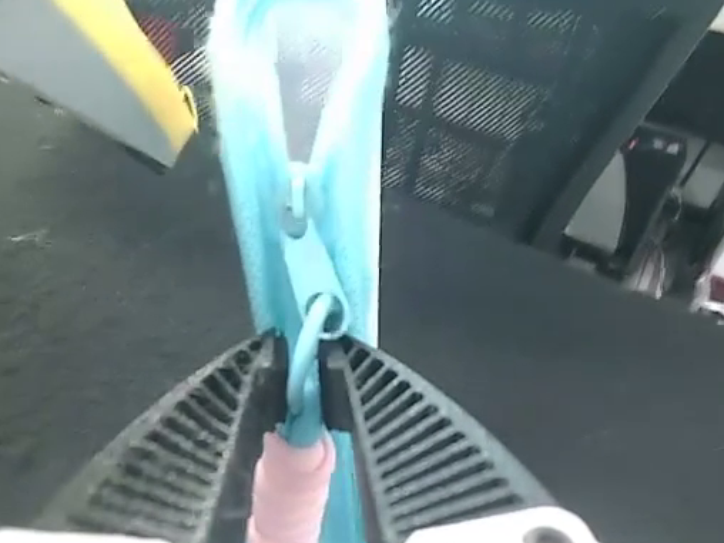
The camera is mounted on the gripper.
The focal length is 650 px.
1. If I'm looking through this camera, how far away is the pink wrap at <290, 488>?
14.3 cm, roughly.
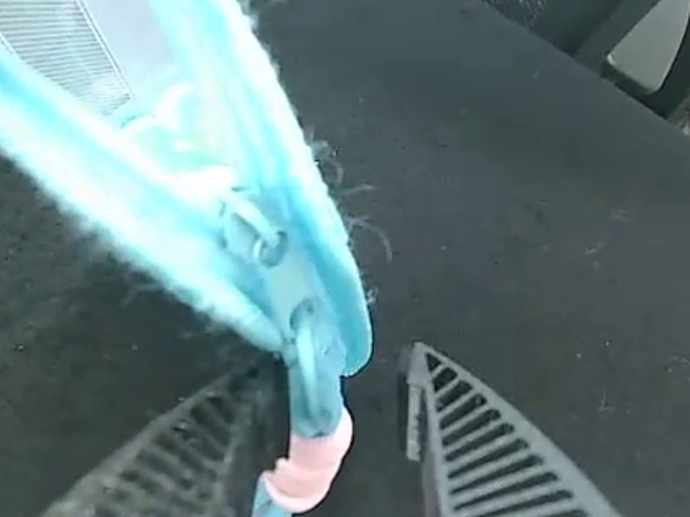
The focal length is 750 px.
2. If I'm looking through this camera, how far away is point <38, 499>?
22.9 cm, roughly.
